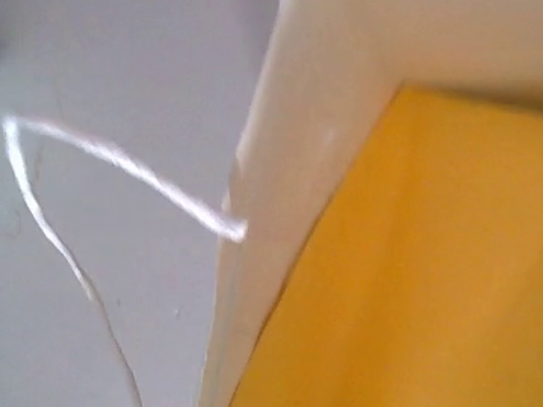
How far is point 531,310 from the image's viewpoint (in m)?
0.197

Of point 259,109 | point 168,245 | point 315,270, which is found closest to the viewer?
point 259,109

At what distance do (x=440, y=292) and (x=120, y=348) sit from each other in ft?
0.974

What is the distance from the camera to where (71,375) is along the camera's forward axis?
441mm

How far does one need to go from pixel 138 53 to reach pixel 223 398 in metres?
0.358

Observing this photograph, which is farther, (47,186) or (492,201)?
(47,186)

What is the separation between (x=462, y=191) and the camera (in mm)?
204

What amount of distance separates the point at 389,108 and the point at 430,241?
0.186ft

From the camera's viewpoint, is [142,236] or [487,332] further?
[142,236]

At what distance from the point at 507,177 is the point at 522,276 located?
3.2 centimetres

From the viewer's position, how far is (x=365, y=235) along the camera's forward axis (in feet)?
0.684

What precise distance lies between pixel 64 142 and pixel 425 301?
0.352 m

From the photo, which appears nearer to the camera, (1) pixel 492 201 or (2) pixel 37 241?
(1) pixel 492 201

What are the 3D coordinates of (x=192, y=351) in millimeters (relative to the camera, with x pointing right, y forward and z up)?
(-56, 412, -105)

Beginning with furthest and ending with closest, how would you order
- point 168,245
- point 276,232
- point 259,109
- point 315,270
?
point 168,245, point 315,270, point 276,232, point 259,109

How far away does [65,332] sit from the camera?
44.7 centimetres

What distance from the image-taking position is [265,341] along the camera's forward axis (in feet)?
0.545

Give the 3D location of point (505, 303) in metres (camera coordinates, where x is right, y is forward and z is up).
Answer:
(0.076, 0.195, -0.033)

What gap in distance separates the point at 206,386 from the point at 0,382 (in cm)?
39.9

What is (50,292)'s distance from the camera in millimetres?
455

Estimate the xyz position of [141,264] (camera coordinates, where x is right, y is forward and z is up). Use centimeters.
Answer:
(-9.6, 43.2, -4.5)

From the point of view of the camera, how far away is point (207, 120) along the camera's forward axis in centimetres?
42.7

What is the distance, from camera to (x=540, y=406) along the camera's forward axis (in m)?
0.210
